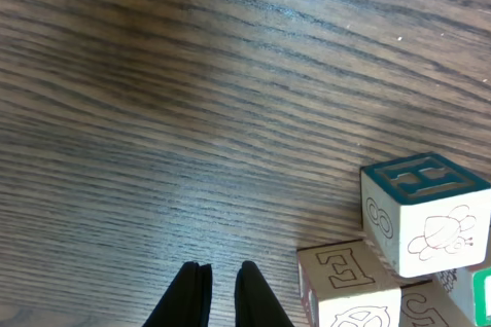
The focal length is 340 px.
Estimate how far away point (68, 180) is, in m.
0.130
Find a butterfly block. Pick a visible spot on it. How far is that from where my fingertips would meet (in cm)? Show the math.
Where the fingertips would meet: at (208, 280), depth ≈ 9.5 cm
Butterfly block: at (426, 198), depth ≈ 10.6 cm
Forward = object depth − fingertip depth = 10.6 − 9.5 = 1.1 cm
Right of the fingertips ≈ 6.9 cm
Down from the fingertips ≈ -2.2 cm
Total distance = √(forward² + right² + down²) = √(1.1² + 6.9² + (-2.2)²) = 7.3 cm
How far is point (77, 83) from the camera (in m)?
0.115
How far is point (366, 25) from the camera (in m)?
0.111
